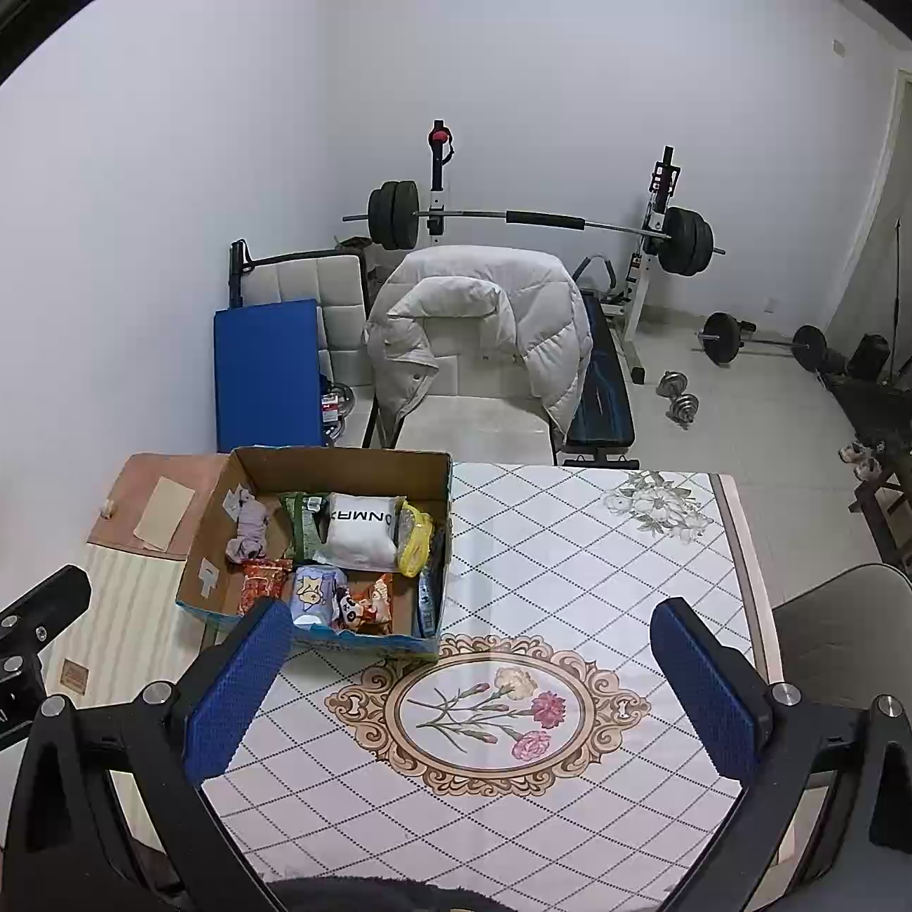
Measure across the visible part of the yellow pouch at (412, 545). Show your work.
Physical size ≈ 8.8 cm
Opposite edges: (408, 577), (418, 510)
Apparent size = √((418 - 408)² + (577 - 510)²) = 68 px
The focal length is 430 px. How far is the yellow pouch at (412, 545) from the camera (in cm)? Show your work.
Distance from the camera = focal length × physical size / apparent size = 430 × 8.8 / 68 = 55.6 cm
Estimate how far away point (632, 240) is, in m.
1.810
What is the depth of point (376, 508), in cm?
55.7
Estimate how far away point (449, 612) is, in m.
0.540
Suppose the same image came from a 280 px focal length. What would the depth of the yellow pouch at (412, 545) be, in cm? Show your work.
Distance from the camera = focal length × physical size / apparent size = 280 × 8.8 / 68 = 36.2 cm
